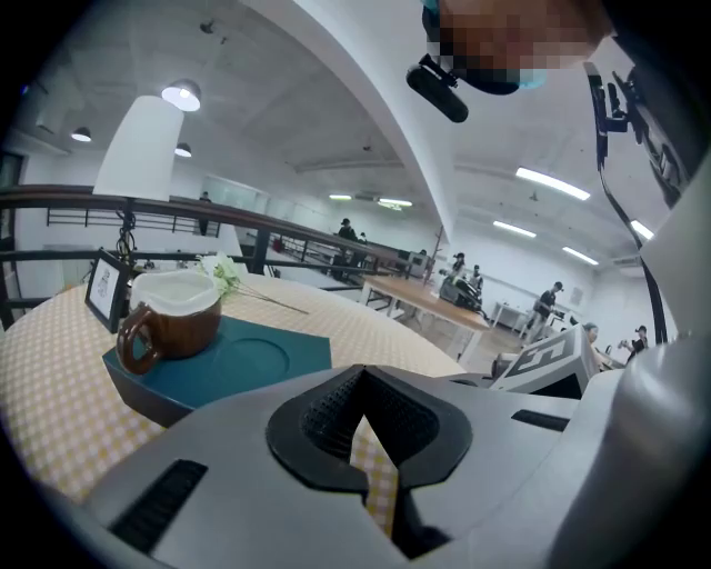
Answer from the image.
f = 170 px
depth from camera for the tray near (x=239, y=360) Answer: 14.1 centimeters
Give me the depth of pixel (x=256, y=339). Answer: 18.1 centimeters
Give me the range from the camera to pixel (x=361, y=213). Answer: 561.6 centimeters
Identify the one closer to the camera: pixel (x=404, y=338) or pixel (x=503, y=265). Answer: pixel (x=404, y=338)
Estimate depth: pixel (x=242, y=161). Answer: 342.6 centimeters
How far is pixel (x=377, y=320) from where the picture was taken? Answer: 53.8 centimeters
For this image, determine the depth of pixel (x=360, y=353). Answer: 33.7 centimeters
